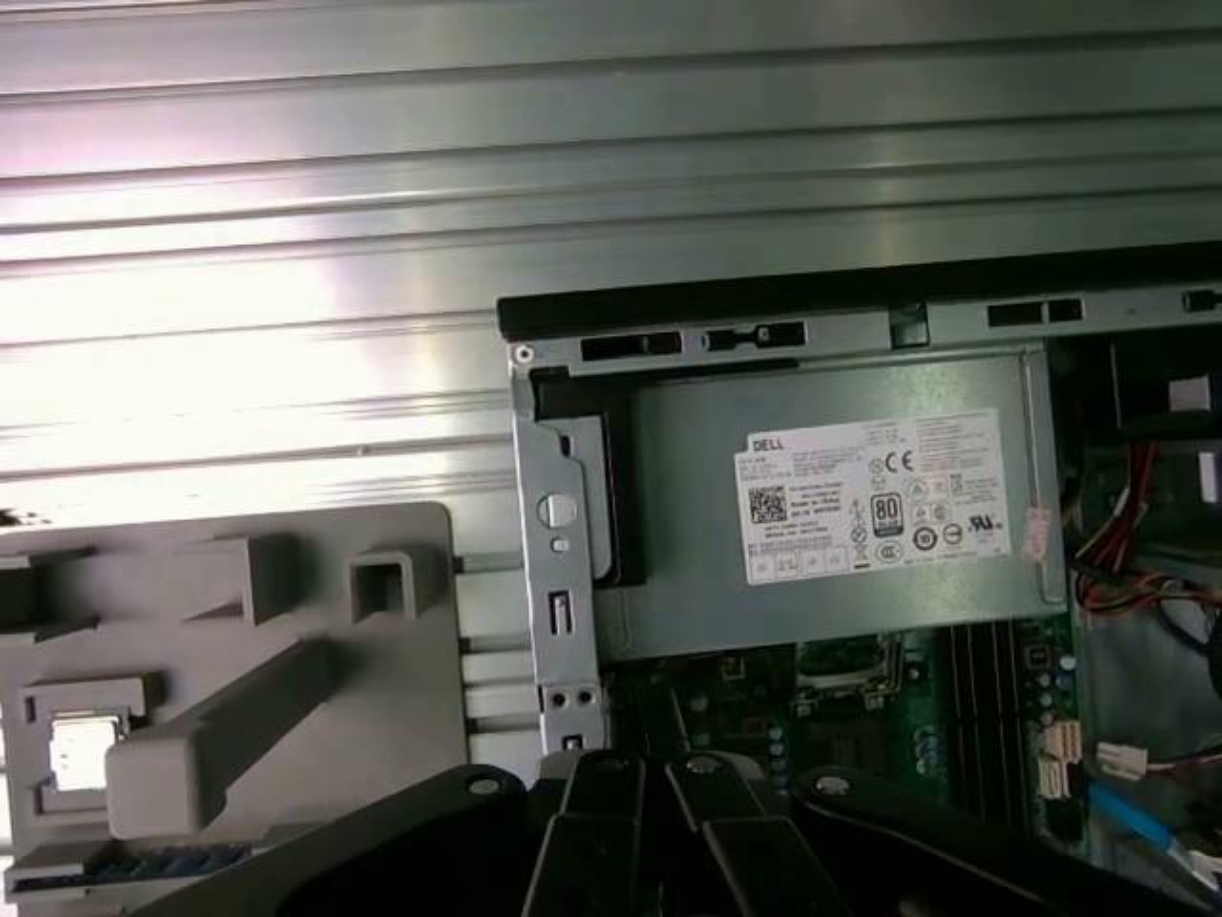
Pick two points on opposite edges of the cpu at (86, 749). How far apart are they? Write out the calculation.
Physical size ≈ 3.6 cm
Edge pixels: (86, 711), (86, 789)
Apparent size = 789 - 711 = 78 px
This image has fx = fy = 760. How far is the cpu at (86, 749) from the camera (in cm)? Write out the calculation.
Depth = focal length · physical size / apparent size = 760 · 3.6 / 78 = 35.1 cm
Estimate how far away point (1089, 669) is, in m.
0.373
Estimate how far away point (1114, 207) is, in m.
0.372
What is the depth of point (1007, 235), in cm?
37.1
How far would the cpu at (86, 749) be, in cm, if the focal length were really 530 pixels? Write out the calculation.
Depth = focal length · physical size / apparent size = 530 · 3.6 / 78 = 24.5 cm
